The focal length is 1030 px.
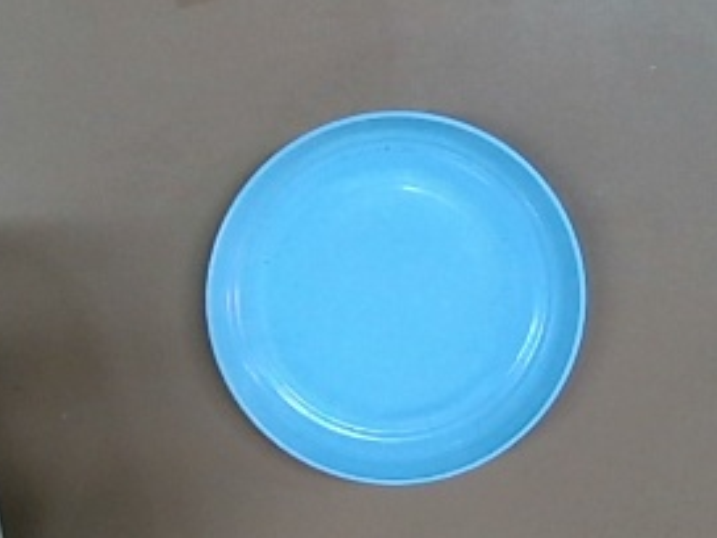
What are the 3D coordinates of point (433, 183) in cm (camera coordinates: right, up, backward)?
(3.9, 4.5, -54.0)

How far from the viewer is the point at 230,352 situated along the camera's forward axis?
0.540 metres

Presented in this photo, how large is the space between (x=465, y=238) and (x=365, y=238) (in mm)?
53

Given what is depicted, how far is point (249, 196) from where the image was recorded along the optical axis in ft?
1.730

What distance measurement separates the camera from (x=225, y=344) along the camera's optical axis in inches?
21.17

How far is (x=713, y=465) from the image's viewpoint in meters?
0.580

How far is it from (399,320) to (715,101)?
205 mm

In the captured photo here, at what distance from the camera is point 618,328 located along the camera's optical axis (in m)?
0.567

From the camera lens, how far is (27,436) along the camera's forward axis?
561 mm

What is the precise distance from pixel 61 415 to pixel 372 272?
0.190 meters

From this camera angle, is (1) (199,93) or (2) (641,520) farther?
(2) (641,520)

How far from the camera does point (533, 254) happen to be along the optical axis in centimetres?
54.4

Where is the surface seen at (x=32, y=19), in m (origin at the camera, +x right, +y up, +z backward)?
(-0.172, 0.132, -0.530)

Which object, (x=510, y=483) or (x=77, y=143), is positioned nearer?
(x=77, y=143)

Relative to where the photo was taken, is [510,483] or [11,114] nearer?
[11,114]

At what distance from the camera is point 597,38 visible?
545 mm

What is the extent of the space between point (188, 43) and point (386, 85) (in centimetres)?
10.7

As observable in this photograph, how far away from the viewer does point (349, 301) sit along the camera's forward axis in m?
0.550

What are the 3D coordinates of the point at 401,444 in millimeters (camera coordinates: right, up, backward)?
(23, -95, -558)

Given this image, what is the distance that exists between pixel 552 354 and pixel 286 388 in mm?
143

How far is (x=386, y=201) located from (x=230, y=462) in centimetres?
16.9
